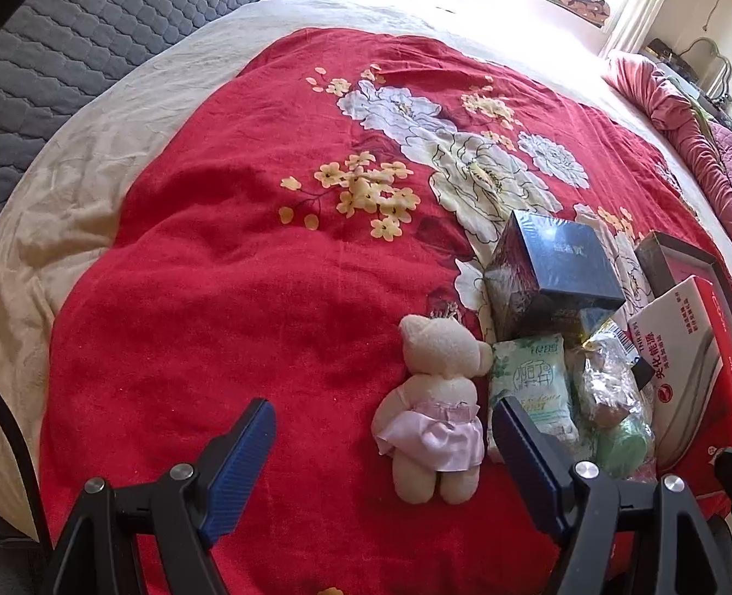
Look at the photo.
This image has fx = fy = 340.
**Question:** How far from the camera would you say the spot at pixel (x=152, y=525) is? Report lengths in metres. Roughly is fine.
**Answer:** Estimated at 0.06 m.

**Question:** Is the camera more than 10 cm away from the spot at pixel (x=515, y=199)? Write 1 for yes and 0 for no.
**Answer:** 1

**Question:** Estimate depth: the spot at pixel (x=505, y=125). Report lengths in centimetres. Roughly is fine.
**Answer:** Depth: 38 cm.

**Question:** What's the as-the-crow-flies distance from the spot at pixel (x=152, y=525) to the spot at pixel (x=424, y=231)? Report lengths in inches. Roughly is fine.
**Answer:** It's about 10 in.

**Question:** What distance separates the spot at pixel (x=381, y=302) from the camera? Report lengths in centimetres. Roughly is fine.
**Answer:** Around 22 cm.

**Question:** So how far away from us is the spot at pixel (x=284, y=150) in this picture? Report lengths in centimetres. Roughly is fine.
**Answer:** The depth is 27 cm.

